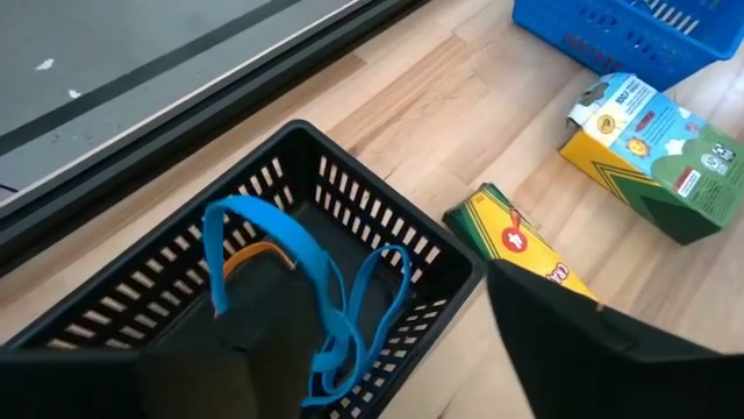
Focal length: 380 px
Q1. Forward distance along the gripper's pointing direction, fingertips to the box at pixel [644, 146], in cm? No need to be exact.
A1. Around 14 cm

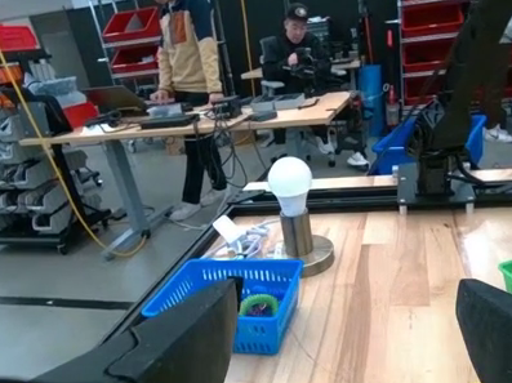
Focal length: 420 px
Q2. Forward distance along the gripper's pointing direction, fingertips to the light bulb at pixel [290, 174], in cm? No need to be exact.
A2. Around 43 cm

